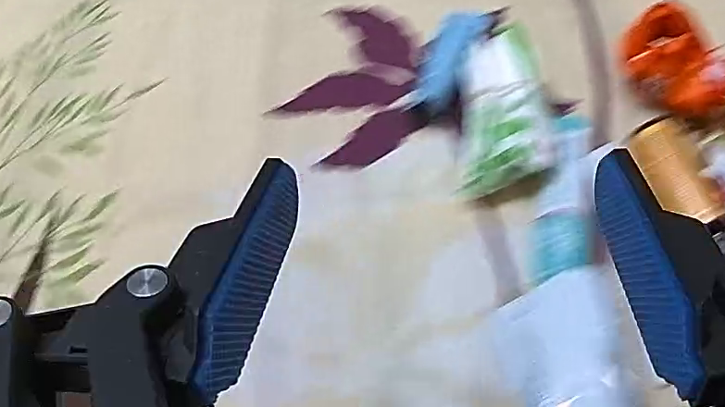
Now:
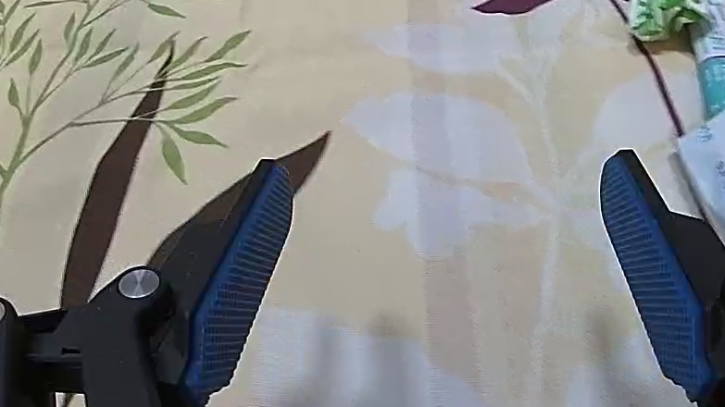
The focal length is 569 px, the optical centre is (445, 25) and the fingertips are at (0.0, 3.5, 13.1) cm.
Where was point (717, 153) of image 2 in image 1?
[530, 331]
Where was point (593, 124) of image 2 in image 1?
[418, 290]
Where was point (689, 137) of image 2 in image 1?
[509, 308]
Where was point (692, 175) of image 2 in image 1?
[500, 358]
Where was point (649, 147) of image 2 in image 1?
[471, 314]
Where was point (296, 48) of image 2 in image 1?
[155, 210]
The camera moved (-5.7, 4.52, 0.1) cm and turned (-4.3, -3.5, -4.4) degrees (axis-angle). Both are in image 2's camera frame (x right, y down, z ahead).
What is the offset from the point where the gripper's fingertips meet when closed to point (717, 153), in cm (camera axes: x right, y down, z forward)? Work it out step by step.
Same point in image 1: (530, 331)
Lens distortion: too large to triangulate
Depth ≈ 16.3 cm
Right of the camera ≈ 8.6 cm
Down from the camera ≈ 4.1 cm
From the fingertips = (right, down, depth) - fingertips = (8.6, 4.1, 16.3) - (0.0, 3.5, 13.1) = (8.6, 0.6, 3.2) cm
Would closing now pinch that exact spot? no
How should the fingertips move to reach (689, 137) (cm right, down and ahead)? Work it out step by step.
Same point in image 1: (509, 308)
Lens distortion: too large to triangulate
Depth ≈ 17.7 cm
Right of the camera ≈ 8.2 cm
Down from the camera ≈ 3.8 cm
From the fingertips = (right, down, depth) - fingertips = (8.2, 3.8, 17.7) - (0.0, 3.5, 13.1) = (8.2, 0.3, 4.6) cm
Would closing now pinch that exact spot? no
